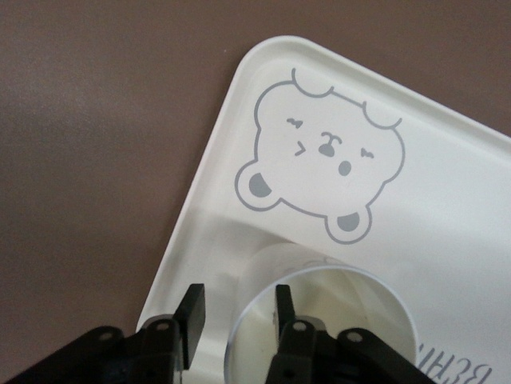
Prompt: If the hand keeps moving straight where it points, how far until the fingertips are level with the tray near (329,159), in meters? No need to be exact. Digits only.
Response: 0.04

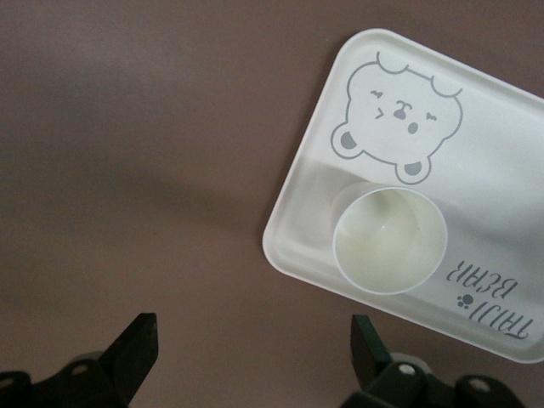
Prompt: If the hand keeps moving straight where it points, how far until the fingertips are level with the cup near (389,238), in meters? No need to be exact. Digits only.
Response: 0.14

